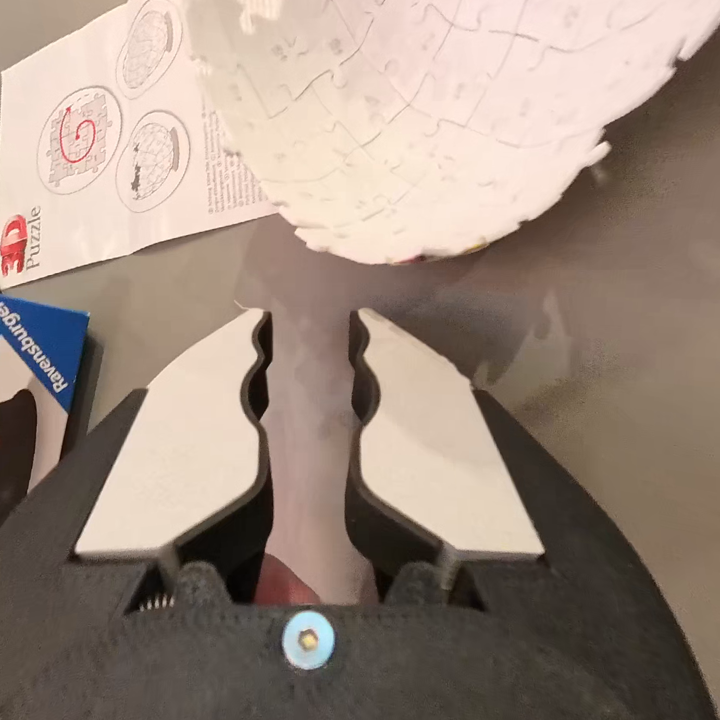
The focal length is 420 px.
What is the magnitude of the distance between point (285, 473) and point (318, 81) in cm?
14.5

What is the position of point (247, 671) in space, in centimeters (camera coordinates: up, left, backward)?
(-3.4, 1.3, -4.6)

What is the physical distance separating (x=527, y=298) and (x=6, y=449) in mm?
214

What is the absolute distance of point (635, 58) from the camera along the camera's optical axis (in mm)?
107

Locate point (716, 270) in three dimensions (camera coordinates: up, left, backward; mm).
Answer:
(27, -103, -136)

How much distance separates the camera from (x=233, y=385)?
0.091 m

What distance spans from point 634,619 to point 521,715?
2.3 cm

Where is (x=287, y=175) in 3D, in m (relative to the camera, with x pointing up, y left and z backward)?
(0.063, 0.026, -0.138)

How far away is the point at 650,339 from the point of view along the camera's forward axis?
139mm

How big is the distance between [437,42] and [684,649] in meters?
0.167

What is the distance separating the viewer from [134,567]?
57 mm

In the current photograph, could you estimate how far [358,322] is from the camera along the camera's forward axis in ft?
0.386

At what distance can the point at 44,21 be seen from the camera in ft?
0.765

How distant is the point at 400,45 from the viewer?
14.5 cm

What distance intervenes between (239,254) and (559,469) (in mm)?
150

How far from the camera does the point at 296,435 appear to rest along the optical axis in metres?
0.166

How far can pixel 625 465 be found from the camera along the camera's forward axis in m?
0.137
